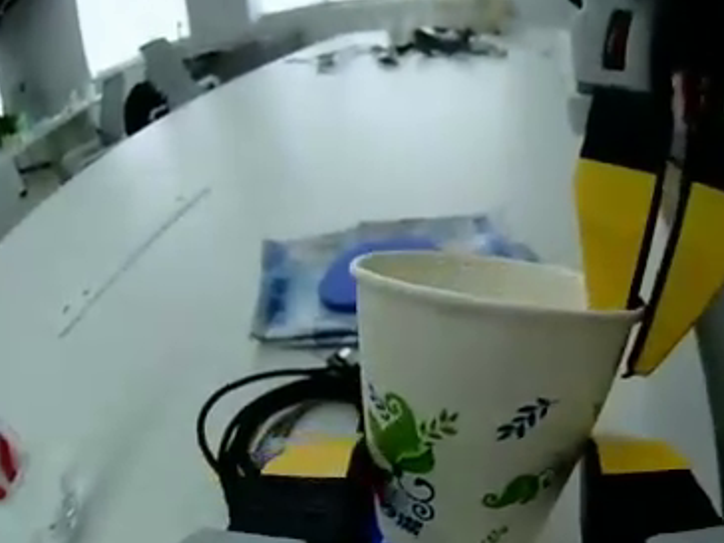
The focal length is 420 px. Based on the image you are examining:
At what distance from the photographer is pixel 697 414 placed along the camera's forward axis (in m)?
0.19

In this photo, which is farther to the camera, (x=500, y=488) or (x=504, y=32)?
(x=504, y=32)

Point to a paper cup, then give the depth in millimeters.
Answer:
(470, 406), 79 millimeters

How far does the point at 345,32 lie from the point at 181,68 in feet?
3.88

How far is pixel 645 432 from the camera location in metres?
0.19

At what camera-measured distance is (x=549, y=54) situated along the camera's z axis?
98.8 cm

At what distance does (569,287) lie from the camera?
4.69 inches

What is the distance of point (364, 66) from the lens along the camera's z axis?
3.494ft

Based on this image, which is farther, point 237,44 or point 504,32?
point 237,44

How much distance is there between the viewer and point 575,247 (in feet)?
1.08

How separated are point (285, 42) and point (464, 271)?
9.353 ft

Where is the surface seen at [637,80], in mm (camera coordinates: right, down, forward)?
(67, -50, 82)

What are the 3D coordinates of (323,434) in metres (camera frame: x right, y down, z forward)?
(-0.027, 0.097, 0.242)

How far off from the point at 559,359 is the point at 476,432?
2.3 cm

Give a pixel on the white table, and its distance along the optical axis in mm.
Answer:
(181, 229), 489 mm

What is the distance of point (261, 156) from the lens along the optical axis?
2.054 ft

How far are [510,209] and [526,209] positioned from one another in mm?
16

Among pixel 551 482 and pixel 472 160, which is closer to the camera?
pixel 551 482

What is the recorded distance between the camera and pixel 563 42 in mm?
1129
